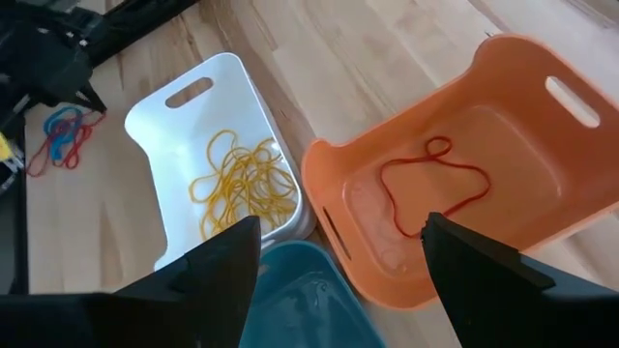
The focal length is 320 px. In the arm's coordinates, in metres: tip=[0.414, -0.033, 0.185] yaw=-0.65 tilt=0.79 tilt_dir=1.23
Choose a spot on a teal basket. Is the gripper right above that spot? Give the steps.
Teal basket: pixel (306, 310)
Spot straight below the gripper: (392, 271)
Gap right in the image ≈ -0.079 m
Gap up in the image ≈ -0.033 m
Image right, in the arm's axes = (cos(yaw), sin(yaw)) = (cos(-0.65), sin(-0.65)) = (0.796, -0.605)
Image up, in the arm's axes = (-sin(yaw), cos(yaw)) = (0.605, 0.796)
Move = gap right · image right + gap up · image up = -0.079 · (0.796, -0.605) + (-0.033) · (0.605, 0.796) = (-0.083, 0.022) m
Target = tip + move = (0.414, -0.033) + (-0.083, 0.022) = (0.331, -0.011) m
Length of the move = √((-0.083)² + 0.022²) = 0.086 m
Lined up (within 0.02 m)? 0.086 ≥ 0.02, so no
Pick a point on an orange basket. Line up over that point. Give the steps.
Orange basket: pixel (546, 159)
Spot straight below the gripper: (392, 271)
Gap right in the image ≈ 0.140 m
Gap up in the image ≈ 0.089 m
Image right, in the arm's axes = (cos(yaw), sin(yaw)) = (cos(-0.65), sin(-0.65)) = (0.796, -0.605)
Image up, in the arm's axes = (-sin(yaw), cos(yaw)) = (0.605, 0.796)
Move = gap right · image right + gap up · image up = 0.140 · (0.796, -0.605) + 0.089 · (0.605, 0.796) = (0.165, -0.014) m
Target = tip + move = (0.414, -0.033) + (0.165, -0.014) = (0.579, -0.047) m
Length of the move = √(0.165² + (-0.014)²) = 0.166 m
Already lined up (within 0.02 m)? 0.166 ≥ 0.02, so no
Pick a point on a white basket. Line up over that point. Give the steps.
White basket: pixel (172, 131)
Spot straight below the gripper: (392, 271)
Gap right in the image ≈ -0.233 m
Gap up in the image ≈ 0.158 m
Image right, in the arm's axes = (cos(yaw), sin(yaw)) = (cos(-0.65), sin(-0.65)) = (0.796, -0.605)
Image up, in the arm's axes = (-sin(yaw), cos(yaw)) = (0.605, 0.796)
Move = gap right · image right + gap up · image up = -0.233 · (0.796, -0.605) + 0.158 · (0.605, 0.796) = (-0.090, 0.267) m
Target = tip + move = (0.414, -0.033) + (-0.090, 0.267) = (0.324, 0.234) m
Length of the move = √((-0.090)² + 0.267²) = 0.282 m
Already lined up (within 0.02 m)? 0.282 ≥ 0.02, so no
